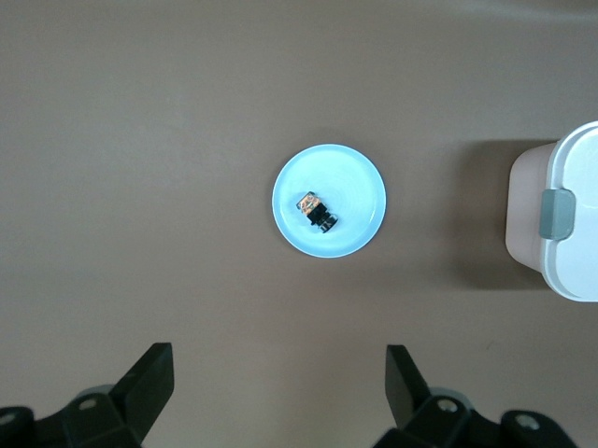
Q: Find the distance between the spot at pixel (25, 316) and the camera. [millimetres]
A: approx. 629 millimetres
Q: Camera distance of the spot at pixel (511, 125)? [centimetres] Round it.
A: approx. 60 centimetres
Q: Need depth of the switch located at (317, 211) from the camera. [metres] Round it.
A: approx. 0.58 metres
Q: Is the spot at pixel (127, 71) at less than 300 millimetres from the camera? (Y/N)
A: N
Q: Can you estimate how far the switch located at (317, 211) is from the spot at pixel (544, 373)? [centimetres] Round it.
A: approx. 52 centimetres
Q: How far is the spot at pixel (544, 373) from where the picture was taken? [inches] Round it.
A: approx. 26 inches
